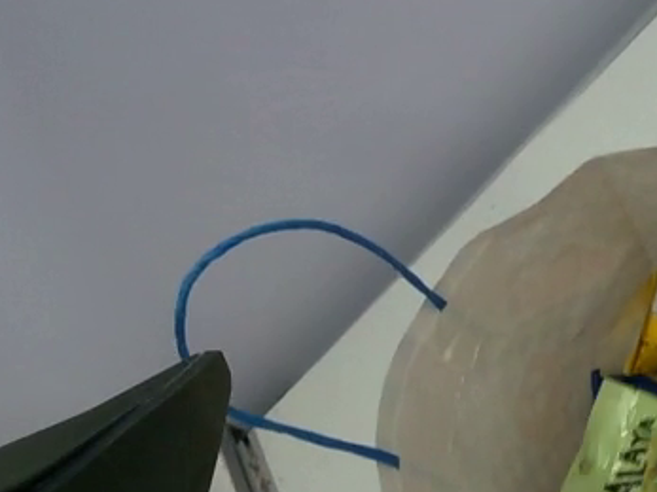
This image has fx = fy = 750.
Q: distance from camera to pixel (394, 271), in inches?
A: About 30.6 in from the camera.
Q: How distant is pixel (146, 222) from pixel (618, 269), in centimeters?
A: Around 41.5 cm.
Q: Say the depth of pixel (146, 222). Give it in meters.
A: Estimated at 0.661 m.
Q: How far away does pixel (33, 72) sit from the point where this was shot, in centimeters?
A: It's roughly 56.4 cm from the lens.
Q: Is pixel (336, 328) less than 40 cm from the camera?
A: No
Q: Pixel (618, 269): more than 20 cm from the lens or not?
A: Yes
